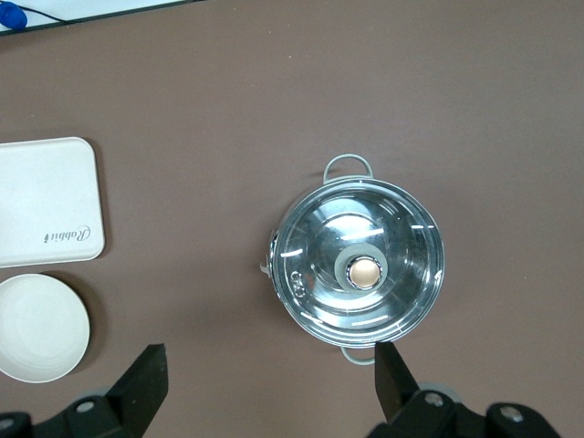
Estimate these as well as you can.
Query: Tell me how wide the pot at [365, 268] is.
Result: Approximately 9.7 inches.
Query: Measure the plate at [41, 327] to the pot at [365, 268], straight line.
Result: Approximately 23.9 inches.
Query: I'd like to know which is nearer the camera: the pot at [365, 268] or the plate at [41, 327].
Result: The pot.
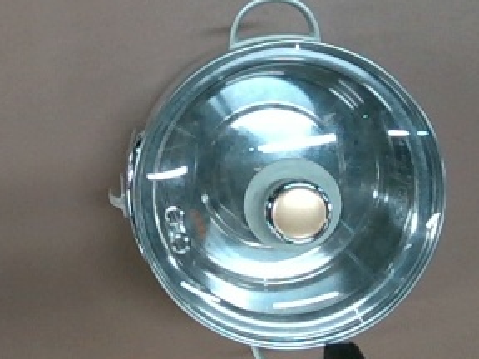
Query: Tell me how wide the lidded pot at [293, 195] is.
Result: Approximately 9.7 inches.
